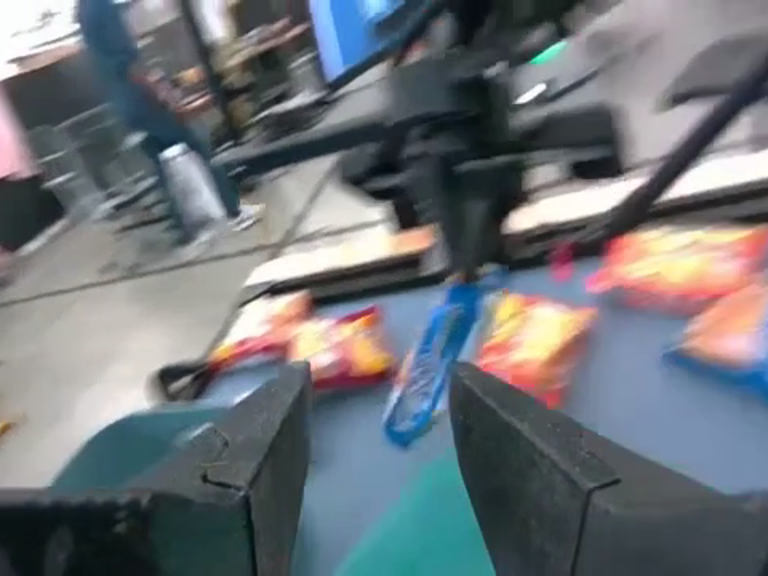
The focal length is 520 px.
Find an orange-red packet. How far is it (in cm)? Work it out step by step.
Location: (538, 330)
Edge pixels: (489, 324), (575, 359)
Span in the image = √((575 − 489)² + (359 − 324)²) = 93 px
Real span ≈ 8.2 cm
Depth = focal length × real span / span in the image = 520 × 8.2 / 93 = 45.8 cm
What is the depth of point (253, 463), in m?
0.06
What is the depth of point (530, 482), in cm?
7.1
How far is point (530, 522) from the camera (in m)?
0.07
